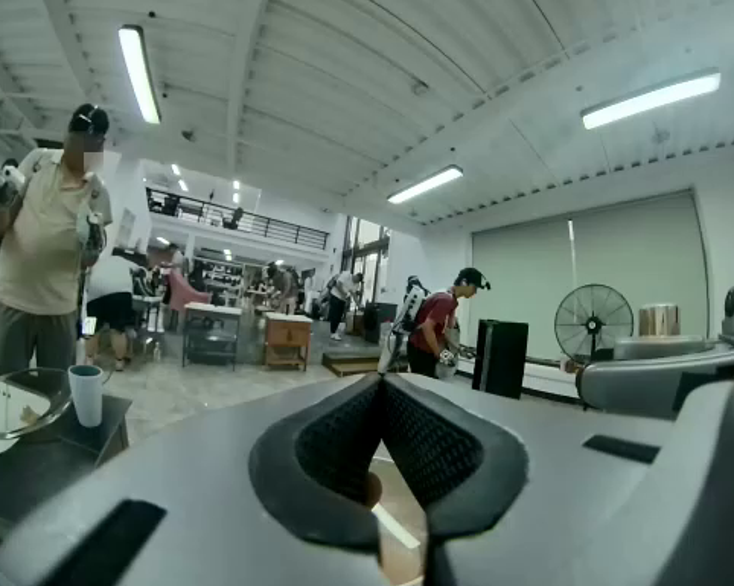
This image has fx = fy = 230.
How much farther away does the surface at (442, 279) sit than the surface at (457, 180)?
approximately 1.52 meters
Looking at this photo, what's the depth of the surface at (584, 274)?
approximately 2.37 meters
Is the surface at (273, 152) less than 5 meters from the camera? Write 1 for yes and 0 for no.
1
Farther one, the surface at (526, 285) or the surface at (544, 385)?
the surface at (526, 285)
